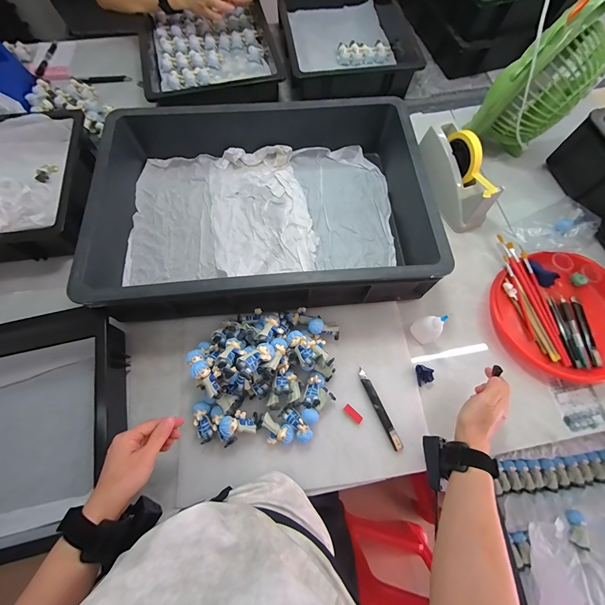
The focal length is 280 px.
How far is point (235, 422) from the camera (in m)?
0.440
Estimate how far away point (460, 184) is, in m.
0.557
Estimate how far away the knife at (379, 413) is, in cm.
47.3
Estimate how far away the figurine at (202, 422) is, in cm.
45.3
